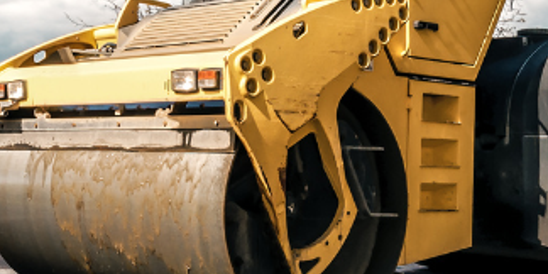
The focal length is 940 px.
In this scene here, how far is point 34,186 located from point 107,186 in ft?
2.12

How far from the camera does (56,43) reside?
19.5 ft

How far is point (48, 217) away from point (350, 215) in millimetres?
1735

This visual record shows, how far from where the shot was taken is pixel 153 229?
475cm

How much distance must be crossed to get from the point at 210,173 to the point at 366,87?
3.51ft

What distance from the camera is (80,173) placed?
515cm

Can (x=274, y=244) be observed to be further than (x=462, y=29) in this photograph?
No

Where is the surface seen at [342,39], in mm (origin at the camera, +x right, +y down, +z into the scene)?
(355, -502, 4840)

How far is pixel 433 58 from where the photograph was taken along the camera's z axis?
5537mm

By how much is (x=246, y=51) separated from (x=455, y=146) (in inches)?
74.9

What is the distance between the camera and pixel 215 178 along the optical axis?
448 centimetres

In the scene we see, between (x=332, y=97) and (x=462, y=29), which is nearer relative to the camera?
(x=332, y=97)

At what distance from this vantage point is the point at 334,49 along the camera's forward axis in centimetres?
478

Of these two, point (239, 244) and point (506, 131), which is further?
point (506, 131)

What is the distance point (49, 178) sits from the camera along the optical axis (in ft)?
17.5

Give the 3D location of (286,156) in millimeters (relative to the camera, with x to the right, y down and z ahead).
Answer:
(64, 98, 4698)

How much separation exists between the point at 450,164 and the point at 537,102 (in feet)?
3.27

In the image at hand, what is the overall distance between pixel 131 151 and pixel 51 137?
712 millimetres

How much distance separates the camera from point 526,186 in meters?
6.22

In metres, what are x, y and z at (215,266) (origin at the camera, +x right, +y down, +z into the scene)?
(-0.28, 0.62, 4.51)

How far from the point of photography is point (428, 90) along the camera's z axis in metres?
5.53
